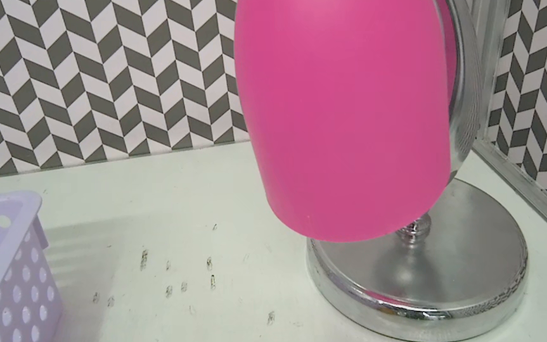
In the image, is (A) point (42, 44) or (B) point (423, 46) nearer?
(B) point (423, 46)

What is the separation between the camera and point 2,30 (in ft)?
1.323

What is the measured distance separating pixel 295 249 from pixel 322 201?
0.178 meters

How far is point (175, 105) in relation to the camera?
46.7 centimetres

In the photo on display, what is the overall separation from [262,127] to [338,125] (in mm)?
29

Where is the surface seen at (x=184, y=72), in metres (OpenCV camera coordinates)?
(-0.095, -0.099, 0.454)

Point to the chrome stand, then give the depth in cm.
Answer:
(415, 293), 26.1 cm

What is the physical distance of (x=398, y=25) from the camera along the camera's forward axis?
12.8cm

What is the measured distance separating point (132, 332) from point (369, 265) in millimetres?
158

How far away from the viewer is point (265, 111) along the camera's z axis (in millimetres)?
149

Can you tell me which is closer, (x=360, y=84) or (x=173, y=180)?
(x=360, y=84)

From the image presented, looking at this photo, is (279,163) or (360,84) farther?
(279,163)

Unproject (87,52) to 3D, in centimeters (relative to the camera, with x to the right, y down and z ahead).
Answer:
(-19.0, -11.3, 42.8)

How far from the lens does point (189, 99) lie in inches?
18.39

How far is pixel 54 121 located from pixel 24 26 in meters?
0.093

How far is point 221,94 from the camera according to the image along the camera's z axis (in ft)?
1.547

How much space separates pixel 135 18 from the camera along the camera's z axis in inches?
16.62

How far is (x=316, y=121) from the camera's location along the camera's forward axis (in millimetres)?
141
